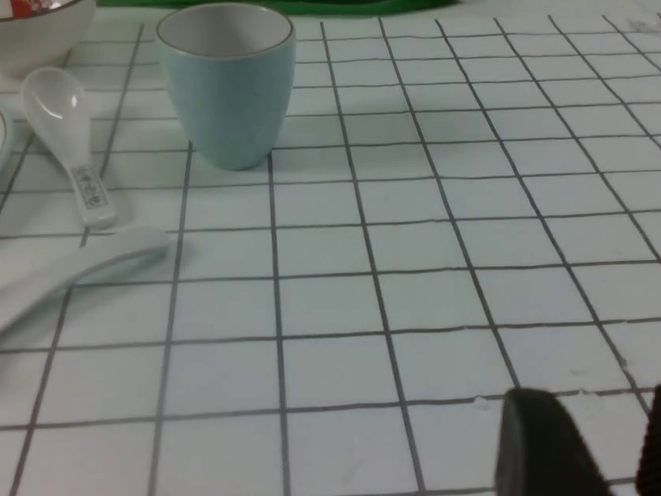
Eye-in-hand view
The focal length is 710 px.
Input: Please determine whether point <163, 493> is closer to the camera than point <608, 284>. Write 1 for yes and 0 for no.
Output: 1
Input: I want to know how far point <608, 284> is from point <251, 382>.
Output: About 17.8 centimetres, straight-line.
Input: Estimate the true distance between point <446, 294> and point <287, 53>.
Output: Straight line: 15.0 centimetres.
